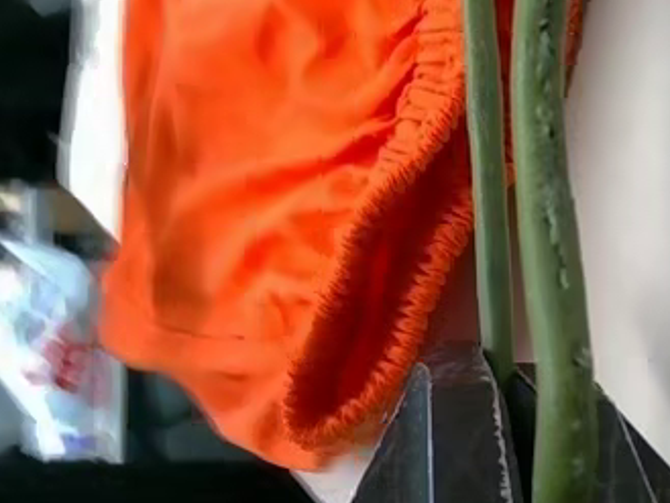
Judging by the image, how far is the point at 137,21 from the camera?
12.97 inches

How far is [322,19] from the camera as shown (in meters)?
0.183

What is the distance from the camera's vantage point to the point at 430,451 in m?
0.067

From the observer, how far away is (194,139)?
26.5cm

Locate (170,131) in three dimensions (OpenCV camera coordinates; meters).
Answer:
(-0.053, -0.039, 0.282)

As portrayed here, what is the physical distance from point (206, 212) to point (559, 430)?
0.662ft

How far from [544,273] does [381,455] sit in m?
0.023

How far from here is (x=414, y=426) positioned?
7.1 cm

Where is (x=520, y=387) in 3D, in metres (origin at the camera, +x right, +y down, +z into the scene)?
(0.018, 0.013, 0.078)

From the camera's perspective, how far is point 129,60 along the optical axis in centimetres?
33.6

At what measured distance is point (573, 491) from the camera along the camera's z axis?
59mm

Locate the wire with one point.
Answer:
[550,204]

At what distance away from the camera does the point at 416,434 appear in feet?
0.229

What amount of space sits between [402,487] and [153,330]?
0.233m
